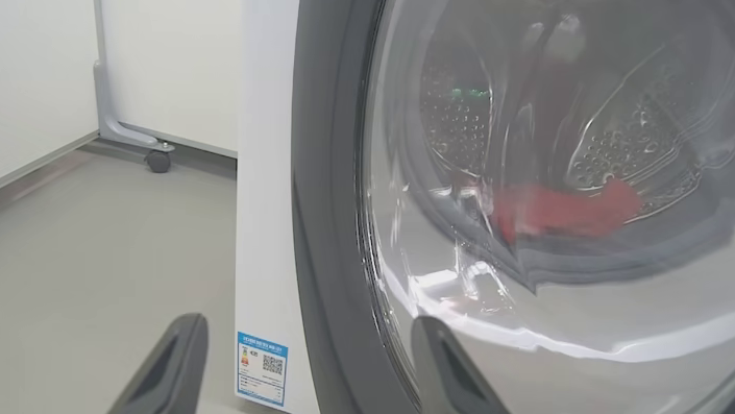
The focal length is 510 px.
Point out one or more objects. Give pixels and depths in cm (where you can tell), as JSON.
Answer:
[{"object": "red clothes", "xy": [558, 209]}, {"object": "blue label", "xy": [263, 369], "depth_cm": 57.0}]

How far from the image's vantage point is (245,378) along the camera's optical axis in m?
0.585

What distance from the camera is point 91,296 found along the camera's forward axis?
2.435 ft

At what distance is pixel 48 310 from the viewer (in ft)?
2.293

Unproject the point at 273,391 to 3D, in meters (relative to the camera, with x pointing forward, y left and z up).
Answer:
(0.584, 0.111, -0.222)

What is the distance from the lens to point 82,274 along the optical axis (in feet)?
2.564

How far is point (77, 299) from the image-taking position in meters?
0.729

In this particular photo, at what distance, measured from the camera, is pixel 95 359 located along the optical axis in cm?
64.0

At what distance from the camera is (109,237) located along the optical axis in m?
0.880

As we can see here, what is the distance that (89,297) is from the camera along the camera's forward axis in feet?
2.419
